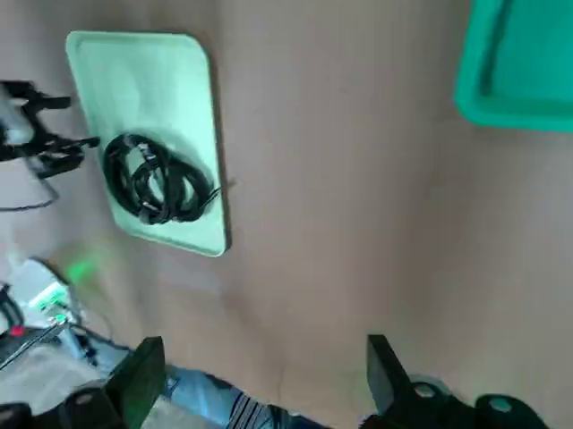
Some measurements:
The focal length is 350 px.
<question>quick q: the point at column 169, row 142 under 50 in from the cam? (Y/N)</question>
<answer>Y.</answer>
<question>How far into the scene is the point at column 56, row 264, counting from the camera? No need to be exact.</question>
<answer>Approximately 38 in.</answer>
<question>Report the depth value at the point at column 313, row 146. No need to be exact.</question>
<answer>Approximately 19 in.</answer>
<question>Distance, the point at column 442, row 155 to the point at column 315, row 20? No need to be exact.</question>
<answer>Approximately 9 in.</answer>
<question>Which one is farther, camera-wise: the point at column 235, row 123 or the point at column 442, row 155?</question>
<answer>The point at column 235, row 123.</answer>
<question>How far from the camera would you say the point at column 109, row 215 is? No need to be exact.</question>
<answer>Approximately 30 in.</answer>
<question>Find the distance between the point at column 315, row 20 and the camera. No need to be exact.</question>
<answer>Approximately 16 in.</answer>
